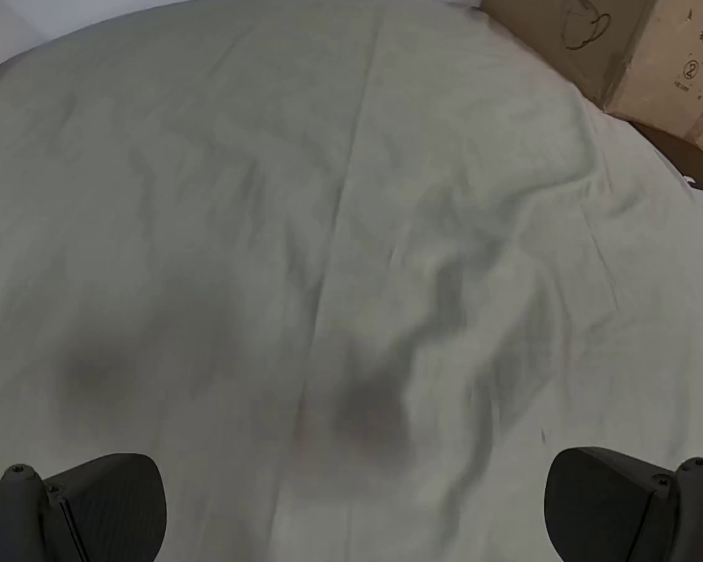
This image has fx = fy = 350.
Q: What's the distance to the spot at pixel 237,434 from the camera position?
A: 15.7 cm
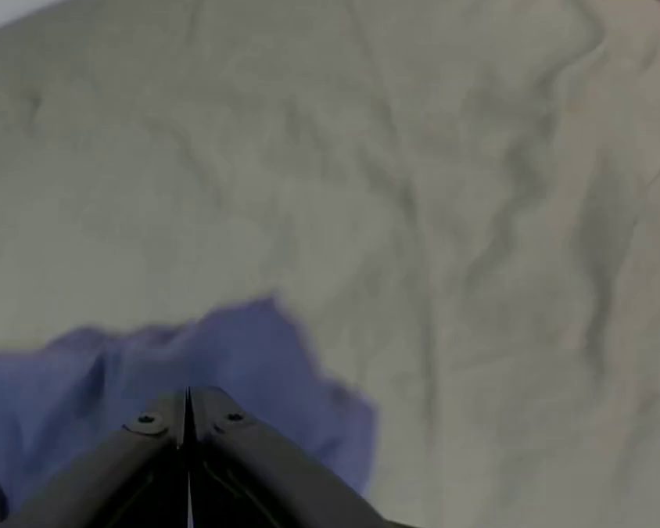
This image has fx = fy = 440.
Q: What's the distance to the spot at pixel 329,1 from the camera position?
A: 47.5 cm
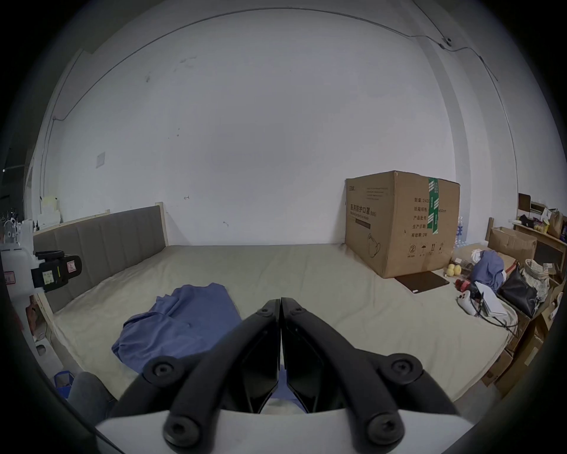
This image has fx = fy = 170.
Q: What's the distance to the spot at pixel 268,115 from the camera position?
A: 108.0 cm
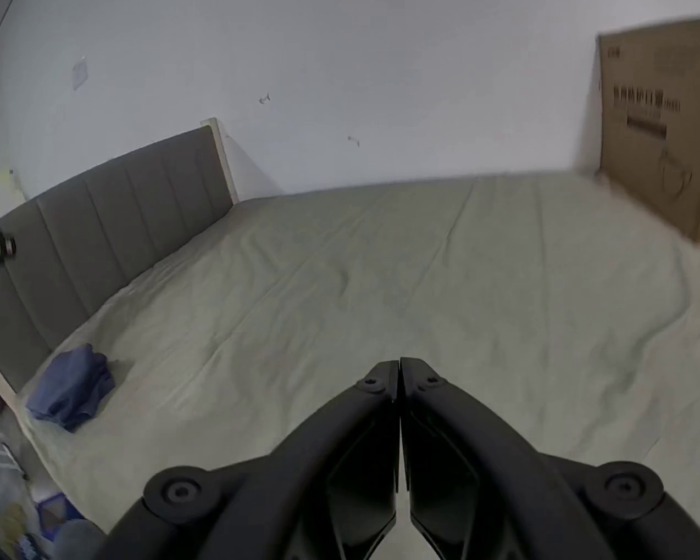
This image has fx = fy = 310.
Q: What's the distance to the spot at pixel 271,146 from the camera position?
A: 116.9 cm
